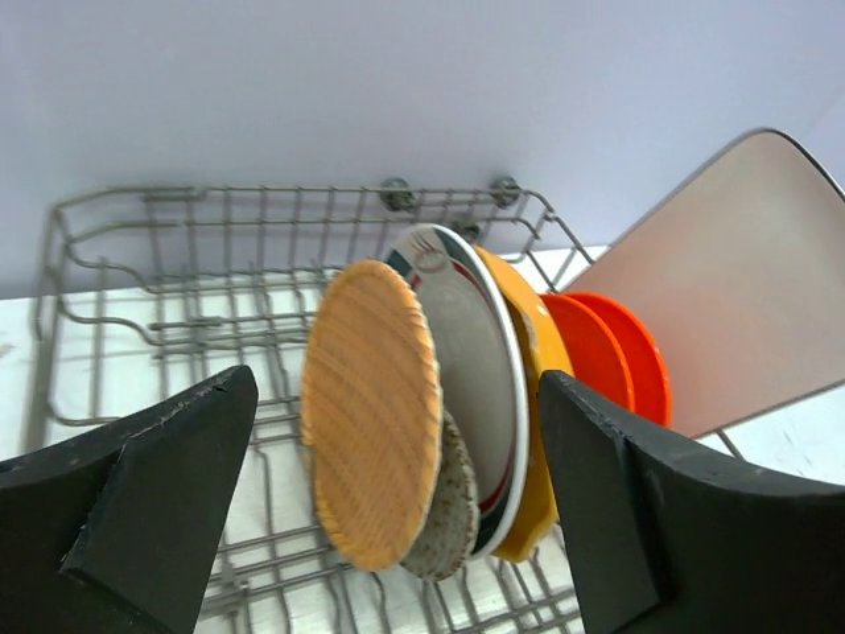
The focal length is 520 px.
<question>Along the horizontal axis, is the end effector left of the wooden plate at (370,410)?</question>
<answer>Nope.</answer>
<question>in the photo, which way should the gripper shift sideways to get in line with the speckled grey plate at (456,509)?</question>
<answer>Right.</answer>
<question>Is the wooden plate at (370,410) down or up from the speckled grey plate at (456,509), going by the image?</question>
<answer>Up.</answer>
